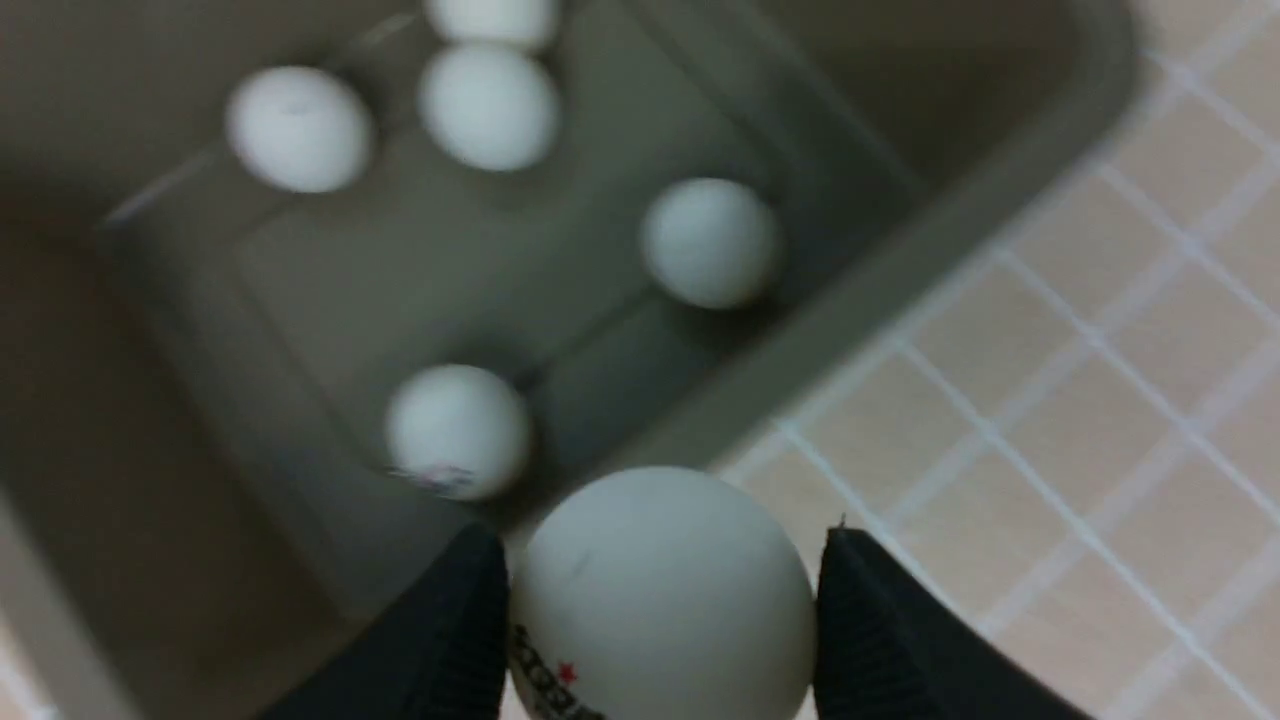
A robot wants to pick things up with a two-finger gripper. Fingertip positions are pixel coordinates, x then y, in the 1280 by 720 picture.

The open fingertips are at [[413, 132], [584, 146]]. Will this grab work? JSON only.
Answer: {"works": true}

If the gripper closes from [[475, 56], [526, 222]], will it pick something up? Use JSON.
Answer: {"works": false, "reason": "blocked"}

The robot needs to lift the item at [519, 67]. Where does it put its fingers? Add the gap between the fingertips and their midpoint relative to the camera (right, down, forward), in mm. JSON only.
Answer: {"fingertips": [[411, 157], [591, 104]], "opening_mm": 61, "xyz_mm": [-46, -78, 293]}

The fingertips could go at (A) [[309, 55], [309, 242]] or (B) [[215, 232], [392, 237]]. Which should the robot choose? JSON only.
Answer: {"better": "A", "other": "misses"}

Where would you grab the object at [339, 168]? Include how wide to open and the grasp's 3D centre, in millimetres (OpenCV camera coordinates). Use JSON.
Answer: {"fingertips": [[236, 199], [394, 97]], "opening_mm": 60, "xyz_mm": [-106, -73, 294]}

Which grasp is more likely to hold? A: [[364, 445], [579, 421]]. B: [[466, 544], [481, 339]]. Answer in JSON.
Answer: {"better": "B", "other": "blocked"}

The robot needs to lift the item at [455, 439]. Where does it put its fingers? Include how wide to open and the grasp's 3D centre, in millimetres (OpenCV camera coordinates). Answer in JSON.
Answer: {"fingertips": [[402, 514], [540, 366]], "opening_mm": 59, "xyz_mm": [-51, 20, 269]}

